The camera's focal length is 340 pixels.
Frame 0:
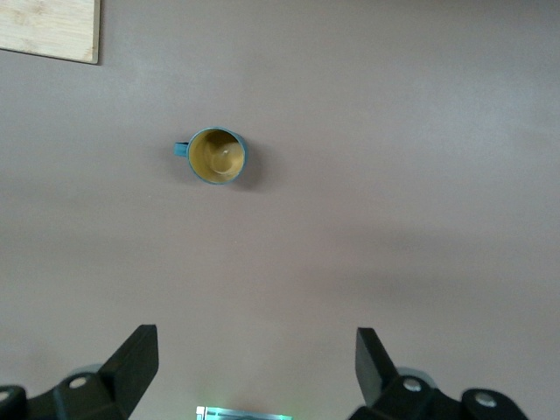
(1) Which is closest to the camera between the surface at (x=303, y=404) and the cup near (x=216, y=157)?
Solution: cup near (x=216, y=157)
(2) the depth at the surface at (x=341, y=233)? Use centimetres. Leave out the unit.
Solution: 60.7
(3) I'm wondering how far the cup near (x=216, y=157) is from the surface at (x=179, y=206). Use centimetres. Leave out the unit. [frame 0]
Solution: 10.9
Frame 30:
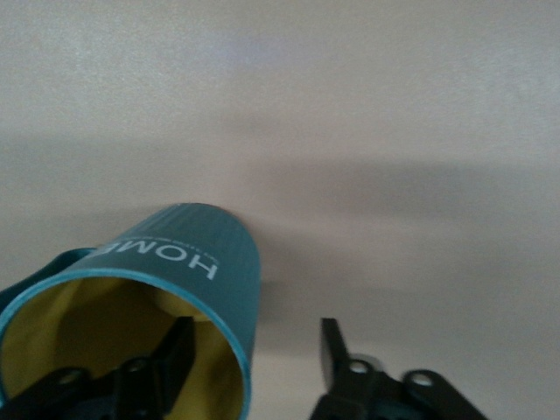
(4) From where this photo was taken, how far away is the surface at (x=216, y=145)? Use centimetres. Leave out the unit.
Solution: 18.3
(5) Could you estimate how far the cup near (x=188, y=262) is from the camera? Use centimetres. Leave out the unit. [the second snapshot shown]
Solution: 11.9
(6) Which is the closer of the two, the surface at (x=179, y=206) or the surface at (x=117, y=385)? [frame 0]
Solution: surface at (x=117, y=385)
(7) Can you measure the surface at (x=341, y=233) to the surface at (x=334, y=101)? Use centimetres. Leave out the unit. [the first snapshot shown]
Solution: 22.6
